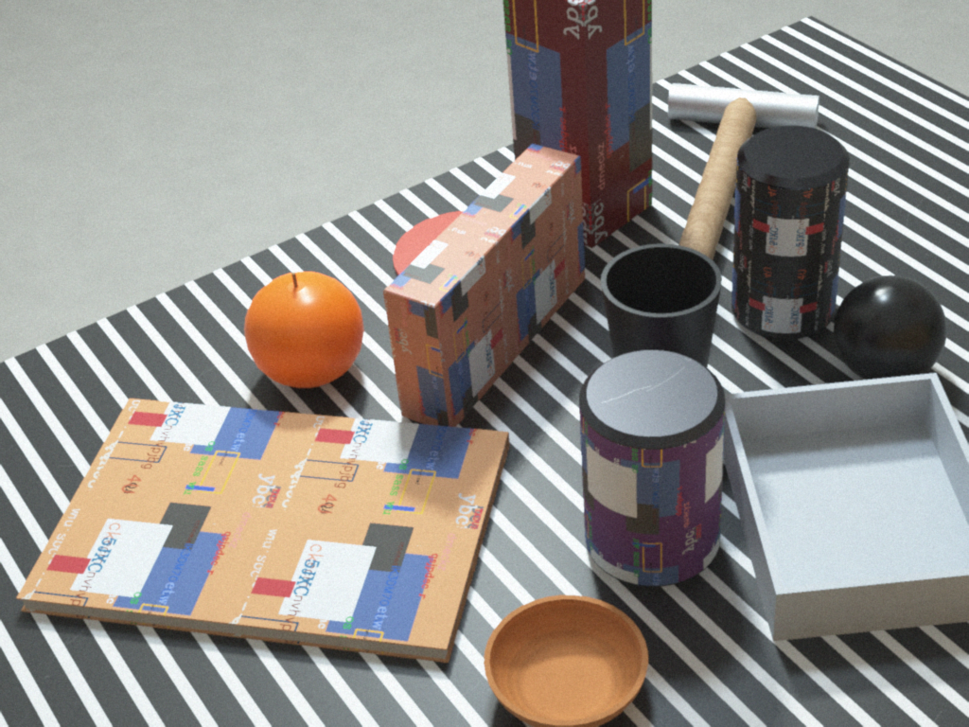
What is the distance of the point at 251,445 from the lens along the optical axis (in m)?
0.916

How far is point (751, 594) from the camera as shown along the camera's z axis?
815 millimetres

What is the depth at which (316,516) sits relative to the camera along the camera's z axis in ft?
2.844

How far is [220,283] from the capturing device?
41.76 inches

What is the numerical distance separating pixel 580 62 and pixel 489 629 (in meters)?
0.370

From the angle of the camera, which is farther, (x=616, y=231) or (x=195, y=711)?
(x=616, y=231)

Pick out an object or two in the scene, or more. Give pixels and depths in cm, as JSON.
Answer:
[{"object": "box", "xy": [486, 286], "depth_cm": 91.1}, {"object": "bowl", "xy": [566, 662], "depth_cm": 78.4}]

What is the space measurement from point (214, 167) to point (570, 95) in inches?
70.74

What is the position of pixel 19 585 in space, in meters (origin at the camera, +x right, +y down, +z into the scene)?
(-0.260, 0.124, 0.859)

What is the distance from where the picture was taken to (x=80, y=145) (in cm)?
278.9

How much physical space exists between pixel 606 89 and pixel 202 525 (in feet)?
1.249

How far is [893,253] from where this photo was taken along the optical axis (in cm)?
103.1

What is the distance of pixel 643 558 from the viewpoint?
805mm

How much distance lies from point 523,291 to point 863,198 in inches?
11.09

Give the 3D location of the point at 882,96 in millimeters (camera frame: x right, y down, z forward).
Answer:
(306, -206, 1182)

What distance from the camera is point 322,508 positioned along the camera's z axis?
2.858 feet

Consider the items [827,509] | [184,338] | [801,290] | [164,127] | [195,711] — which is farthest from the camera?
[164,127]

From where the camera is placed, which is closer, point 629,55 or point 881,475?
point 881,475
